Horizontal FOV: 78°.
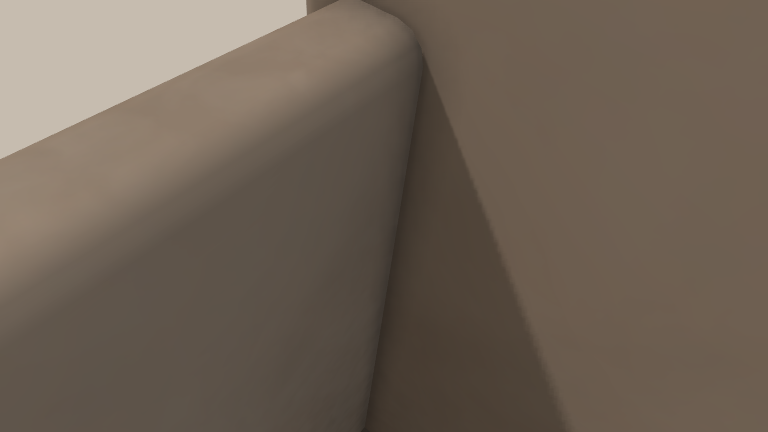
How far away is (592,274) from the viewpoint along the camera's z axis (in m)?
0.397

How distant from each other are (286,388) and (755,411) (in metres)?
0.432

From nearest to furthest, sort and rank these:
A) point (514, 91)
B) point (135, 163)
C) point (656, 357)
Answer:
1. point (135, 163)
2. point (514, 91)
3. point (656, 357)

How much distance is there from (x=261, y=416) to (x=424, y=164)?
32.5 cm

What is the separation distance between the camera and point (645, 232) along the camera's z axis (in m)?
0.342

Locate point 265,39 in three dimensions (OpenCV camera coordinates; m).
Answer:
(-0.085, -0.126, 0.342)

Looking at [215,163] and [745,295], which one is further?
[745,295]

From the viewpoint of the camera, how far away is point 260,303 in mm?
381

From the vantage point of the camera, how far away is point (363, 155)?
1.266 ft

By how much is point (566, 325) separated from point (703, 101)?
9.79 inches

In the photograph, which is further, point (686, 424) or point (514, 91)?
point (686, 424)

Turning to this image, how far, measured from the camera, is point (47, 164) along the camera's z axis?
0.809 ft

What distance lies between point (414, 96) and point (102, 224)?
256 mm

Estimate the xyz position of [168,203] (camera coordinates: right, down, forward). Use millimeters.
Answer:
(-114, -7, 253)

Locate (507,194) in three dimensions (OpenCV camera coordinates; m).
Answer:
(0.105, -0.018, 0.406)

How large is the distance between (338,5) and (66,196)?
24.7cm

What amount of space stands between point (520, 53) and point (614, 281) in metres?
0.197

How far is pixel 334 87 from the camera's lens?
1.061 ft

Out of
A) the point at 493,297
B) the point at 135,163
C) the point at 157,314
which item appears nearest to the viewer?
the point at 135,163

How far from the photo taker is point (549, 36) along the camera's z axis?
30.5 centimetres

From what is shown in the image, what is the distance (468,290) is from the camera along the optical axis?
1.719 feet

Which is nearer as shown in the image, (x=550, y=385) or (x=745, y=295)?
(x=745, y=295)

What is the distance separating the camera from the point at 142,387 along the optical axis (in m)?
0.314
